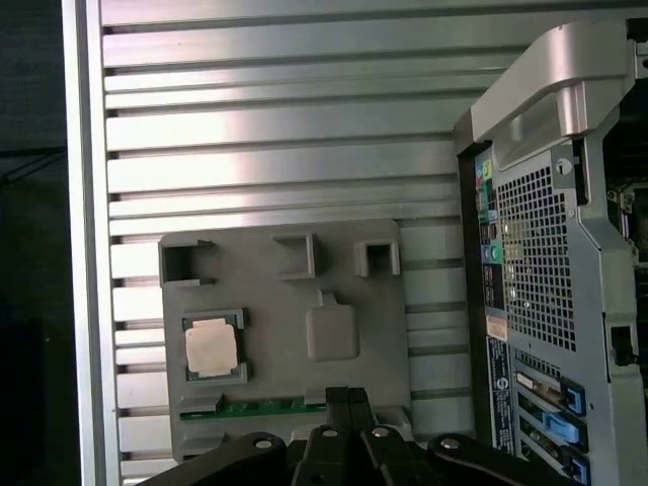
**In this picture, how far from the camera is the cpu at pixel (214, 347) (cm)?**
Roughly 34.7 cm.

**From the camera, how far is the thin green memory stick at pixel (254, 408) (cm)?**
It's about 34.3 cm away.

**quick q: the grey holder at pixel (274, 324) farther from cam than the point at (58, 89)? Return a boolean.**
false

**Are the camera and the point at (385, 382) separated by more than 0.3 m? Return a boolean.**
true

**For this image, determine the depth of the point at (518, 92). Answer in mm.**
243 mm from the camera.

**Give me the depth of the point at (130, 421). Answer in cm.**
Looks like 36.6 cm.

